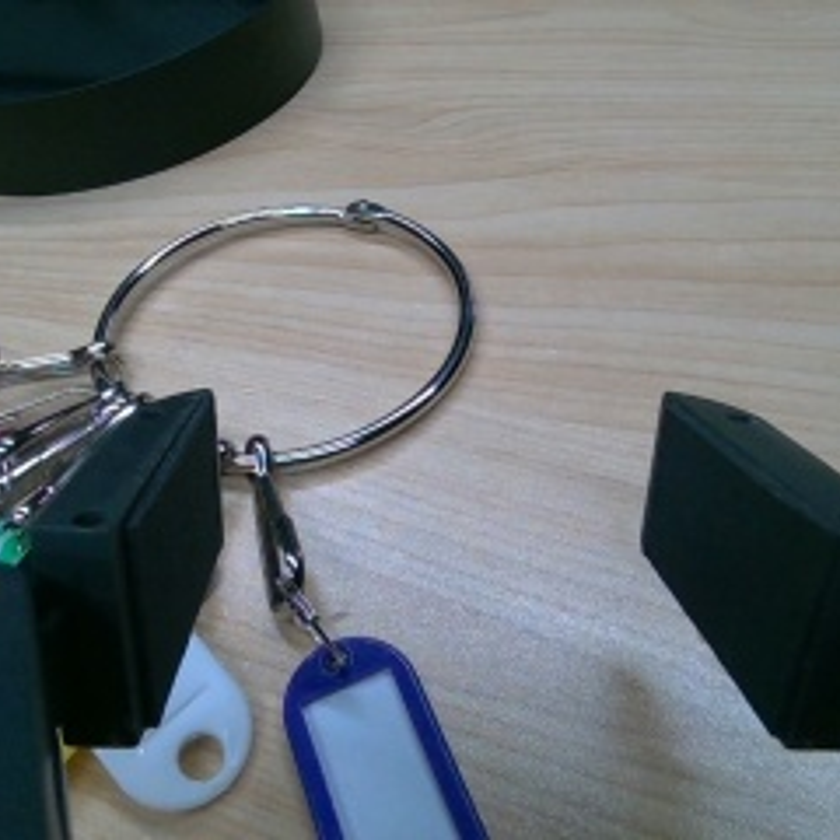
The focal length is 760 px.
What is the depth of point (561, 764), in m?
0.109
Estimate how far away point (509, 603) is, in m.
0.126
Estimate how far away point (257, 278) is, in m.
0.191
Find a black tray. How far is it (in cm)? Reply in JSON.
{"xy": [47, 131], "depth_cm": 21.5}
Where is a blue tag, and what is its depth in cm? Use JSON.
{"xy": [376, 764], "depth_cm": 10.9}
